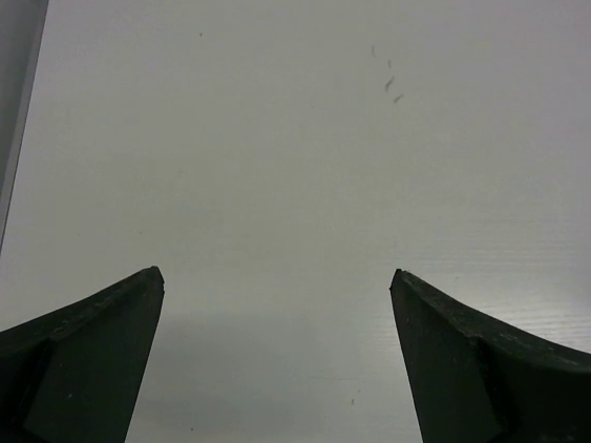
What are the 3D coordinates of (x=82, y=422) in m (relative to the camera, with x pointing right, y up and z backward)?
(-0.049, -0.046, -0.093)

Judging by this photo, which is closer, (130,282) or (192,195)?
(130,282)

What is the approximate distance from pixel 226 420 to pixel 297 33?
35.1 cm

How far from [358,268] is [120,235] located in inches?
8.11

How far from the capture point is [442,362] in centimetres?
10.0

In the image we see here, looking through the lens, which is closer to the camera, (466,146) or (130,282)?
(130,282)

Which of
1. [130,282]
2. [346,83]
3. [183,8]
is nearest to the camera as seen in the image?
[130,282]

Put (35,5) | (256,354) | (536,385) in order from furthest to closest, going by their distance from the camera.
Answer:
1. (35,5)
2. (256,354)
3. (536,385)

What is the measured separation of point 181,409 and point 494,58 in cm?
40.6

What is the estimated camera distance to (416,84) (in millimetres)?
376

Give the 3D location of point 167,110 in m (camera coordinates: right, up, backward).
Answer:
(-0.121, 0.104, -0.388)

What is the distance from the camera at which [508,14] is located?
1.279ft

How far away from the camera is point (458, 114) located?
1.194 feet

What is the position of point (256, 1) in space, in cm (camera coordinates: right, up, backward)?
(-3.9, 22.2, -41.6)

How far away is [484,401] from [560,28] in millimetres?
426

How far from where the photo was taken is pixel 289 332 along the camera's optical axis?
322 millimetres

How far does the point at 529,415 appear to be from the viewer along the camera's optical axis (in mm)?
63

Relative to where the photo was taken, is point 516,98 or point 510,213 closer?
point 510,213

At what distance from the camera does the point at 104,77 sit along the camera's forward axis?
0.40 m

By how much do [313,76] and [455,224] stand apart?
18.6cm

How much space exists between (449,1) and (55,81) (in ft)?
1.30

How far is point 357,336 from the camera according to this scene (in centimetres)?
31.7

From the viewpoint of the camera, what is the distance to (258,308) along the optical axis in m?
0.33
